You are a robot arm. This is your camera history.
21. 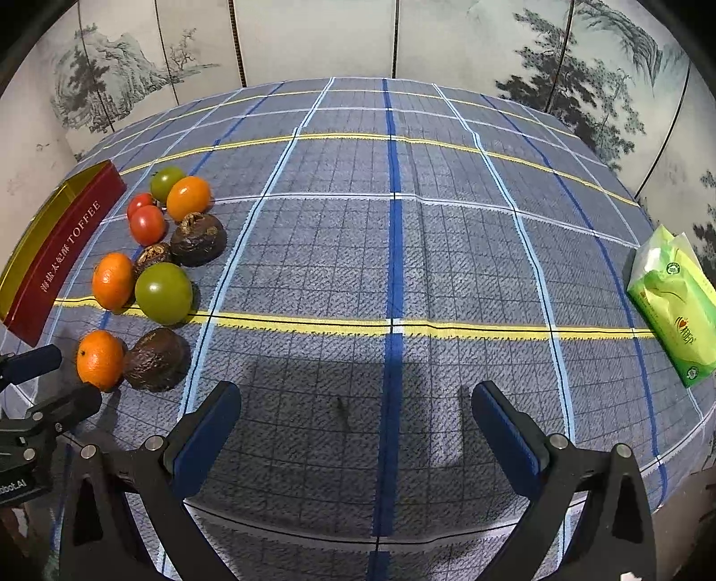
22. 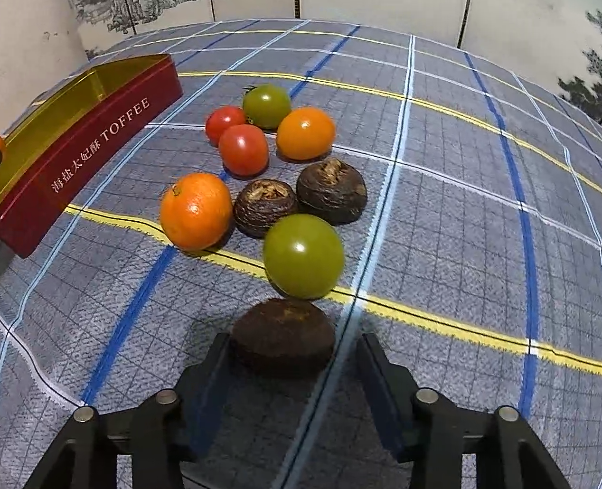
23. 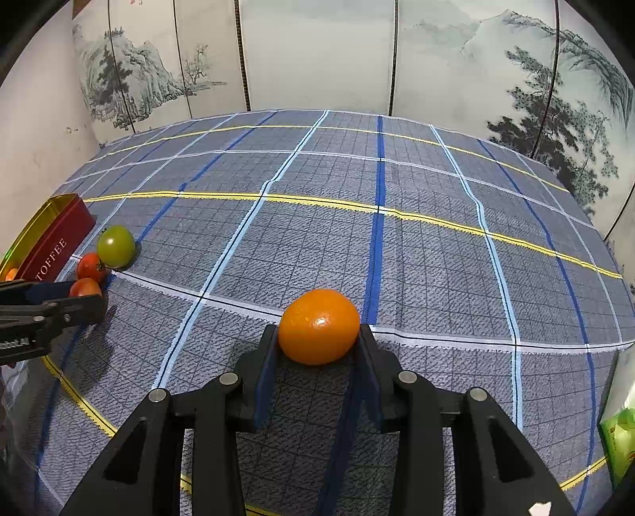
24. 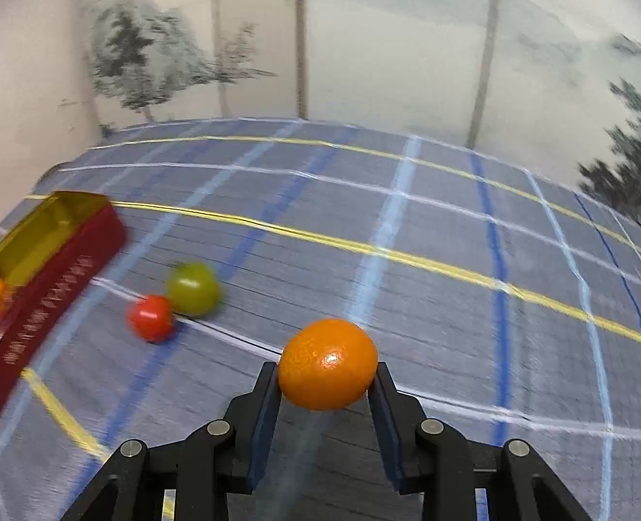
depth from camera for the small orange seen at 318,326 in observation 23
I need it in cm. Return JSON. {"estimate_cm": 9.9}
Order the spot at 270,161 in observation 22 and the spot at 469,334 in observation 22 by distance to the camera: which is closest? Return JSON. {"estimate": "spot at 469,334 in observation 22"}
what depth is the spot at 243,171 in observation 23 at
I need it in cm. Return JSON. {"estimate_cm": 24.9}
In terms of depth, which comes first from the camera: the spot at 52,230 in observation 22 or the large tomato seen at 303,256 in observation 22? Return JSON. {"estimate": "large tomato seen at 303,256 in observation 22"}
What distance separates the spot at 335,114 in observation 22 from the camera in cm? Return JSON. {"estimate_cm": 22.8}
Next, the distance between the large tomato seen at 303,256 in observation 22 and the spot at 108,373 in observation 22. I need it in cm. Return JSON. {"estimate_cm": 11.3}
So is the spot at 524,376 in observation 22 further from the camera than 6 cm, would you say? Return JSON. {"estimate": true}
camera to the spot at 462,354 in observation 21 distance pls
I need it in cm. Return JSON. {"estimate_cm": 13.3}
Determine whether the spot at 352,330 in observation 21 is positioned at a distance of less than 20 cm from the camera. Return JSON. {"estimate": true}
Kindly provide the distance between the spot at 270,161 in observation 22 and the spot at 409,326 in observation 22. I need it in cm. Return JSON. {"estimate_cm": 13.6}
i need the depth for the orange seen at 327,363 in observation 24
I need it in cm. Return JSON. {"estimate_cm": 9.6}
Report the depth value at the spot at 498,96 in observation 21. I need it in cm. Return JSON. {"estimate_cm": 57.5}
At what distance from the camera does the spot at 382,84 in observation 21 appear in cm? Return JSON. {"estimate_cm": 39.5}
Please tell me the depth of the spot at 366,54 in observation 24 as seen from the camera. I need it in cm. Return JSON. {"estimate_cm": 65.7}
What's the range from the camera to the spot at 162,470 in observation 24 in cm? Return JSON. {"estimate_cm": 5.6}
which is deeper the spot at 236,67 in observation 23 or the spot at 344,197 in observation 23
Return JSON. {"estimate": "spot at 236,67 in observation 23"}
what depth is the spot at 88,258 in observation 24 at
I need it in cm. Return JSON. {"estimate_cm": 20.6}
